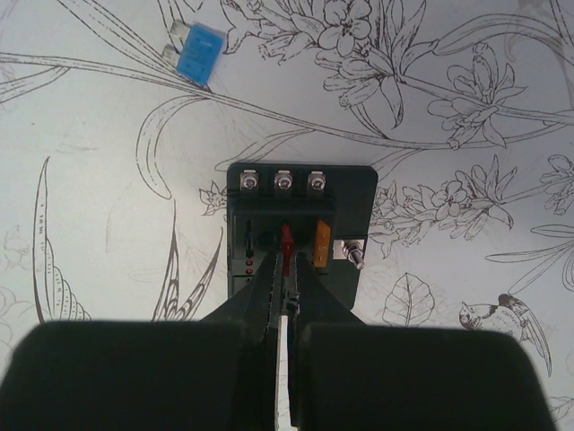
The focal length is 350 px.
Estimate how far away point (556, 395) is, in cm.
28.2
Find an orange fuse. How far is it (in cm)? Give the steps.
Pixel: (322, 244)
Endpoints: (319, 268), (324, 221)
Size in pixels = sqrt((324 - 319)**2 + (268 - 221)**2) = 47 px
True size ~ 2.2 cm
Distance = focal length * true size / size in pixels = 350 * 2.2 / 47 = 16.4 cm
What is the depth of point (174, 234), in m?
0.17
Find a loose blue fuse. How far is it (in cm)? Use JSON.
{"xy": [197, 54], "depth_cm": 13.4}
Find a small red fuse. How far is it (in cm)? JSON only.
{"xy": [287, 241], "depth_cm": 15.1}
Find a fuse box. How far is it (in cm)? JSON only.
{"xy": [360, 193], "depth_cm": 16.9}
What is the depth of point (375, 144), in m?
0.16
